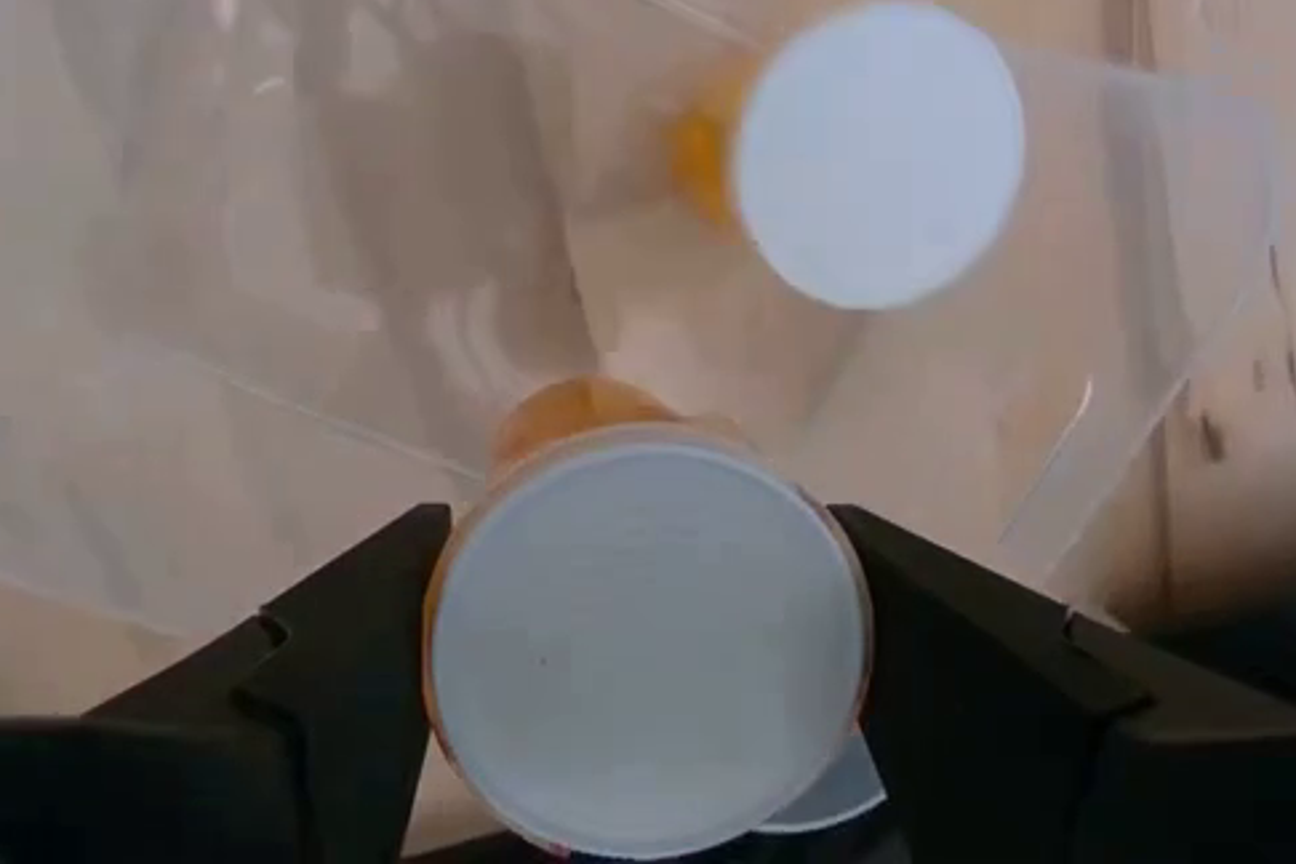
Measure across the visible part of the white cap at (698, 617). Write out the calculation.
Real size ≈ 4.4 cm
Edges: (425, 634), (870, 607)
Size in the image = √((870 − 425)² + (634 − 607)²) = 446 px
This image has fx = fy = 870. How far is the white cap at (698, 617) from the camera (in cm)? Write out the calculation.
Distance from the camera = focal length × real size ÷ size in the image = 870 × 4.4 ÷ 446 = 8.6 cm
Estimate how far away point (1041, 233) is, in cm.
20.5
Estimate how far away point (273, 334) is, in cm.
20.2
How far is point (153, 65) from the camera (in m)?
0.182
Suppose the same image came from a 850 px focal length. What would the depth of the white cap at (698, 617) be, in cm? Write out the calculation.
Distance from the camera = focal length × real size ÷ size in the image = 850 × 4.4 ÷ 446 = 8.4 cm
